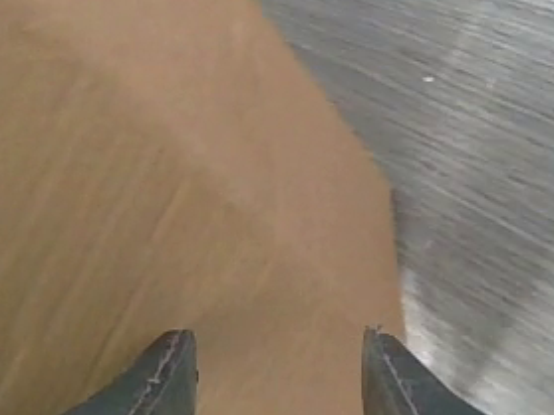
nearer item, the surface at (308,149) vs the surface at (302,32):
the surface at (308,149)
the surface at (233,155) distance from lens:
6.1 inches
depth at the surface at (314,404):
7.6 inches
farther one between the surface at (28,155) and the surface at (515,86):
the surface at (515,86)
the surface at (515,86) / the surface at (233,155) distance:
5.1 inches
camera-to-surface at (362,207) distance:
9.0 inches
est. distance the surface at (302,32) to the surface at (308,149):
4.6 inches
